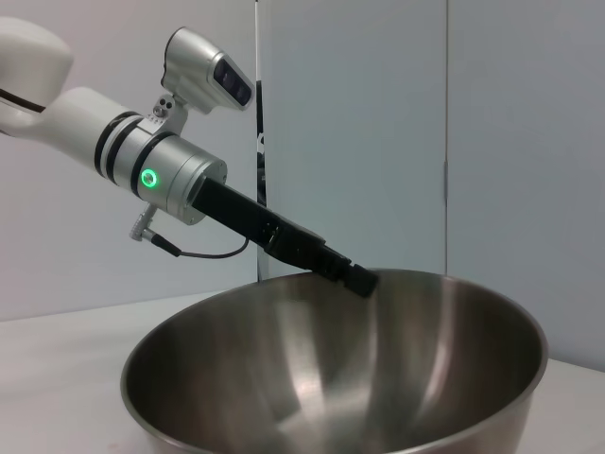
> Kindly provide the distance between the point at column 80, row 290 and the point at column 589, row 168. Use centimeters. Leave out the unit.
66.1
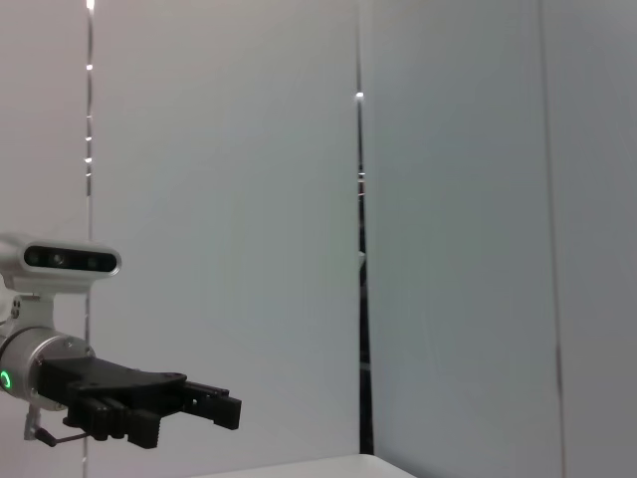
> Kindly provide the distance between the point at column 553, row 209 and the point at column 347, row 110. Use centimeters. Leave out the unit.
41.9
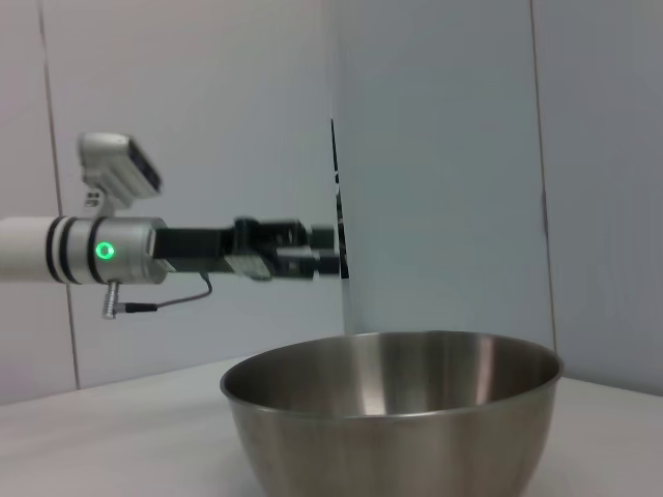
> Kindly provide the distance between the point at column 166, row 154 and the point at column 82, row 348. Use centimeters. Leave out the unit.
27.3
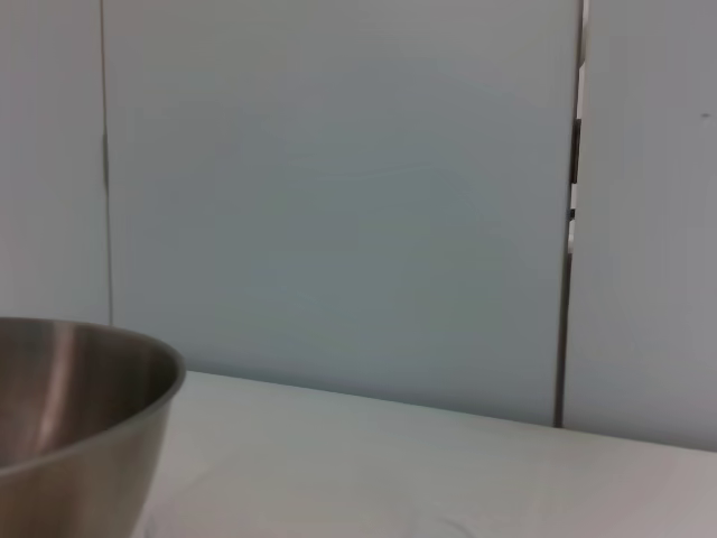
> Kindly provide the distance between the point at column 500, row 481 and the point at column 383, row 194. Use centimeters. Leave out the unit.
22.7
